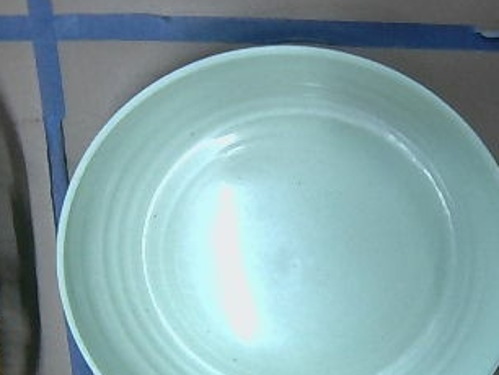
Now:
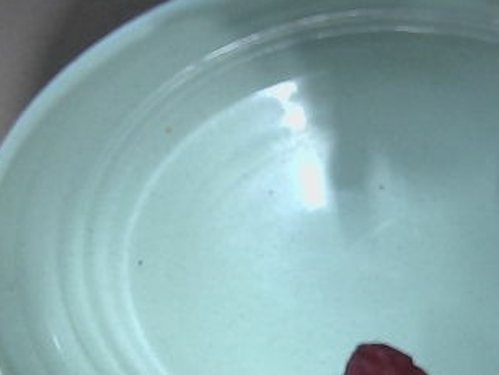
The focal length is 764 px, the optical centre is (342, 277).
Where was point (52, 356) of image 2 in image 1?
[88, 265]
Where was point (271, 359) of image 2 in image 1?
[218, 296]
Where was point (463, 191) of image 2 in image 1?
[342, 194]
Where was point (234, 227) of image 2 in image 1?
[215, 198]
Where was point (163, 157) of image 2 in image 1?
[187, 147]
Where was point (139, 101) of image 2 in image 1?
[186, 110]
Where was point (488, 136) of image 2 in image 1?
[357, 161]
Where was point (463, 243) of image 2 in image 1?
[340, 227]
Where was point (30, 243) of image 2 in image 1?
[102, 183]
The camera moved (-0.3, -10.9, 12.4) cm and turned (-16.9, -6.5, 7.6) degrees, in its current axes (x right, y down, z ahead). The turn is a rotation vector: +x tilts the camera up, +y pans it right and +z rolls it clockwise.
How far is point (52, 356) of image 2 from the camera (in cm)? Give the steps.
Same point in image 1: (88, 265)
Lens distortion: small
Corrected for the turn = (88, 265) rotated by (16.9, 6.5, -7.6) degrees = (158, 66)
Disparity in y = 66 - 356 = -290 px
Pixels from centre = 66 - 277 = -211 px
Depth = (focal length * move down - pixels from centre * move ahead) / disparity = (764 * (-10.9) - (-211) * 12.4) / (-290) = (-8327.6 - (-2616.4)) / (-290) = -5711.2 / (-290) = 19.7 cm
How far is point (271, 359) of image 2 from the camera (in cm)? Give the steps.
Same point in image 1: (218, 296)
Lens distortion: small
Corrected for the turn = (218, 296) rotated by (16.9, 6.5, -7.6) degrees = (292, 78)
Disparity in y = 78 - 359 = -281 px
Pixels from centre = 78 - 277 = -199 px
Depth = (focal length * move down - pixels from centre * move ahead) / disparity = (764 * (-10.9) - (-199) * 12.4) / (-281) = (-8327.6 - (-2467.6)) / (-281) = -5860 / (-281) = 20.9 cm
